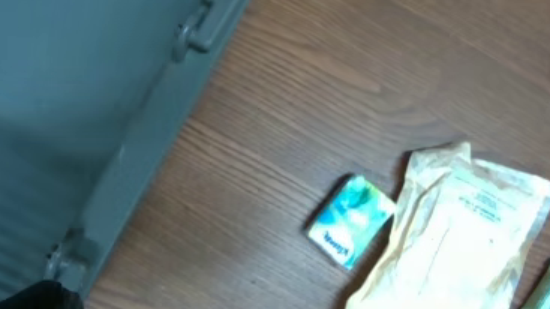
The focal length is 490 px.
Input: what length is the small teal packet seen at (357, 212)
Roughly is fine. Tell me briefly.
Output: I'd guess 0.07 m.
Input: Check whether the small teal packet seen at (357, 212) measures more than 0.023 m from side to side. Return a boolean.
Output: true
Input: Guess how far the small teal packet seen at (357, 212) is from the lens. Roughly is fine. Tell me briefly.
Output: 0.44 m.
